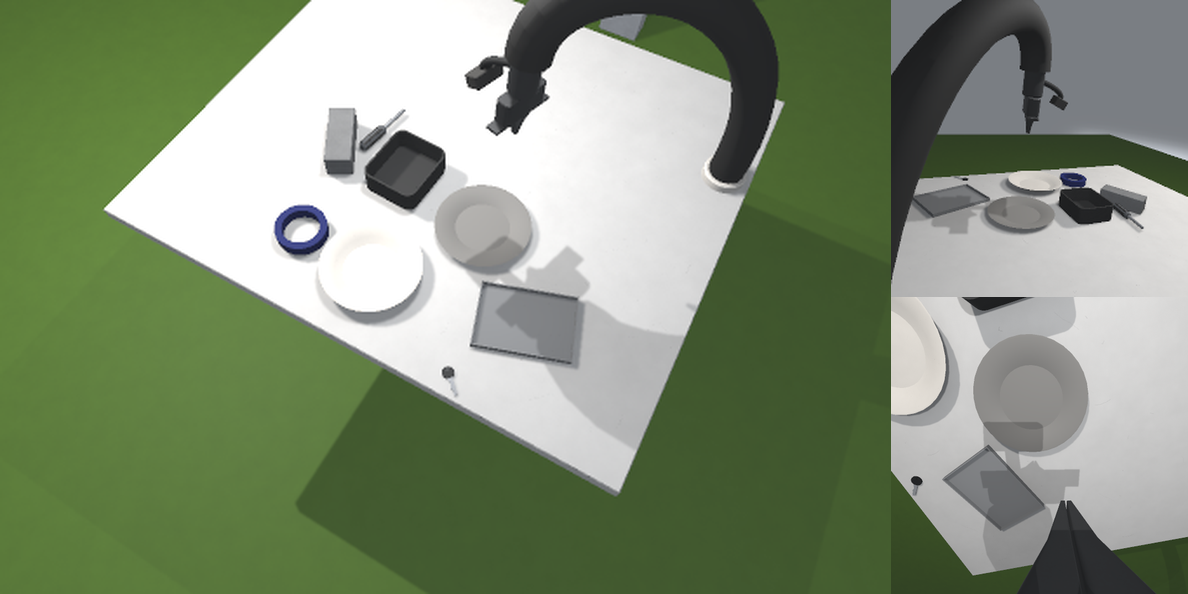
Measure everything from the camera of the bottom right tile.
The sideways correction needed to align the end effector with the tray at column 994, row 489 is 12.4 cm left.
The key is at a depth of 39.7 cm.
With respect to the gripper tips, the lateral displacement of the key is 29.5 cm left.
